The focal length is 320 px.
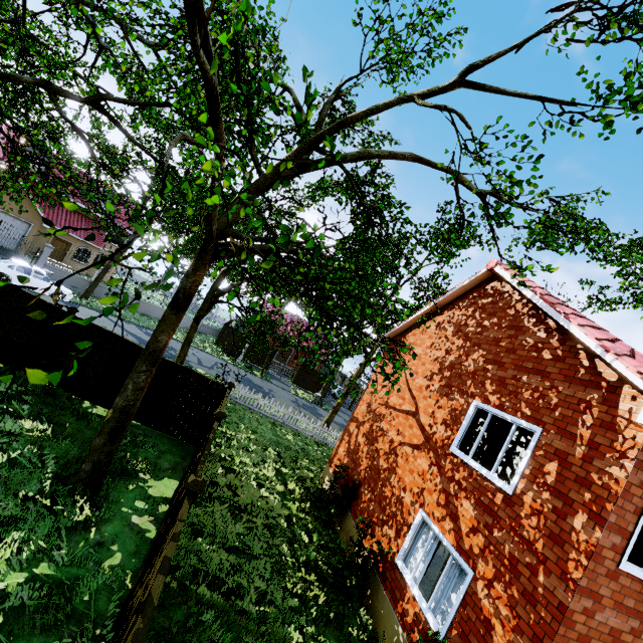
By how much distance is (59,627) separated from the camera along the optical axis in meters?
4.62

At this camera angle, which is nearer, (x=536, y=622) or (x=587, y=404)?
(x=536, y=622)

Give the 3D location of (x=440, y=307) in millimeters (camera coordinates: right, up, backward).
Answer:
(4409, 502, -11906)

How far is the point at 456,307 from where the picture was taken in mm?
10961

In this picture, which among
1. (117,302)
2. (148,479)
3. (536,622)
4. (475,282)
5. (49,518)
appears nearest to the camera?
(536,622)

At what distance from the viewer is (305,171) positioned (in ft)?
29.1

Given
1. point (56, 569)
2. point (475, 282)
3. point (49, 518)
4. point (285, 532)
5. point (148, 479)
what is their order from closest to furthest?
point (56, 569) < point (49, 518) < point (148, 479) < point (285, 532) < point (475, 282)

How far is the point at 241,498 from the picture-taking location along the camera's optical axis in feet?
31.2

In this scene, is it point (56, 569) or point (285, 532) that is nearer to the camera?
point (56, 569)

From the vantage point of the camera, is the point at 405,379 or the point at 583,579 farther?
the point at 405,379

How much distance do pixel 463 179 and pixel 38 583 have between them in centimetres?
1297

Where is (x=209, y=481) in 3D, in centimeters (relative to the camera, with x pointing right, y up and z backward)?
(-343, -490, -984)

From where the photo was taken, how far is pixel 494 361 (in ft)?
26.9

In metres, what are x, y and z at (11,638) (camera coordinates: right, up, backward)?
(-4.08, -4.17, -4.23)

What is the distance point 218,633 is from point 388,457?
6.22m

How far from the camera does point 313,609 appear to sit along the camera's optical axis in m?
7.07

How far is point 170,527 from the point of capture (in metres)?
4.69

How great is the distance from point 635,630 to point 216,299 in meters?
17.6

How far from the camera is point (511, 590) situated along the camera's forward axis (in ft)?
17.5

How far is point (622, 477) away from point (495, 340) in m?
4.19

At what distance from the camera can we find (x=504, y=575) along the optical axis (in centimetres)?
555

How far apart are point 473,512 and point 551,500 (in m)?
1.68

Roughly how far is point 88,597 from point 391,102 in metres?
10.9
